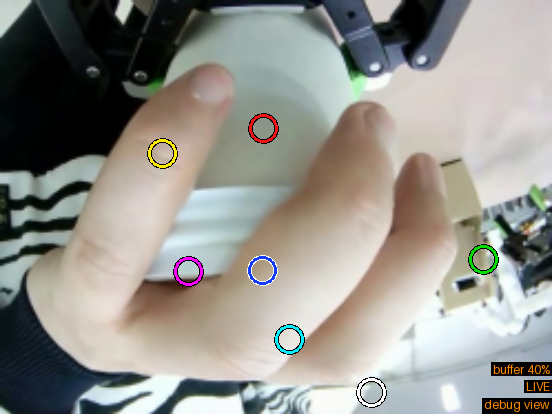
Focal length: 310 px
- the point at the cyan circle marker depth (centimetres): 6.2
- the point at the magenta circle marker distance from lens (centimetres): 6.9
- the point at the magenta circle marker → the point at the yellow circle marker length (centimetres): 2.7
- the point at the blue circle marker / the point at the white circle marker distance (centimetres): 584.5
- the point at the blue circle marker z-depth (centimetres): 6.1
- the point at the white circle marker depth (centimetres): 456.6
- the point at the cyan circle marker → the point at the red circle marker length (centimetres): 5.0
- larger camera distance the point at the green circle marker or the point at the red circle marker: point at the green circle marker
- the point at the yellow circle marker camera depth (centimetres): 6.0
